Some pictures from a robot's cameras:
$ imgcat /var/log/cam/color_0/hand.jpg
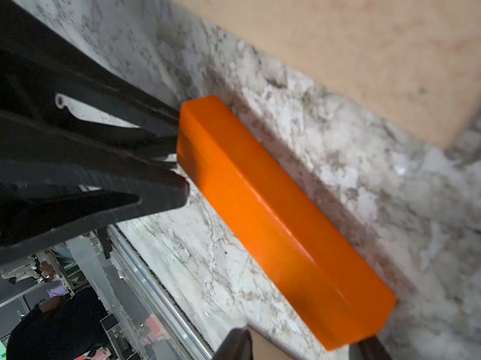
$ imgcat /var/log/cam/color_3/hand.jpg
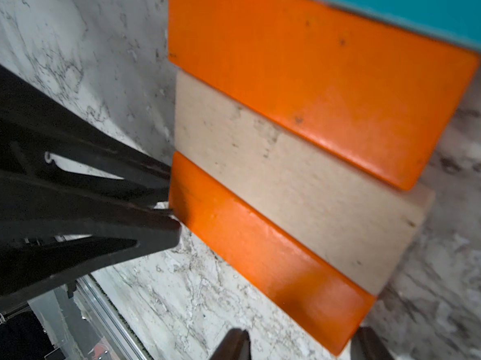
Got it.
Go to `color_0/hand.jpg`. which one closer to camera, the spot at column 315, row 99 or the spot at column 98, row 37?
spot at column 315, row 99
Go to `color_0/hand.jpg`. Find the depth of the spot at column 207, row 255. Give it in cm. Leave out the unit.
16.9
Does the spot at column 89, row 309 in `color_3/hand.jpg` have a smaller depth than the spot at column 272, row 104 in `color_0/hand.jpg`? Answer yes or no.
No
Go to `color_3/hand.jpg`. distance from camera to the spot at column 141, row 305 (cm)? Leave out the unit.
24.8
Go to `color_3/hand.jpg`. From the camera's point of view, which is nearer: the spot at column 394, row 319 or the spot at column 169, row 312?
spot at column 394, row 319
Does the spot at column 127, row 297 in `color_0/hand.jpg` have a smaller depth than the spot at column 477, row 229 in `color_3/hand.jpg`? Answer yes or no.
No
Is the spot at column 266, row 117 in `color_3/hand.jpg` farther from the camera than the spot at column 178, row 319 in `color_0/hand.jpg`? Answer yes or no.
No
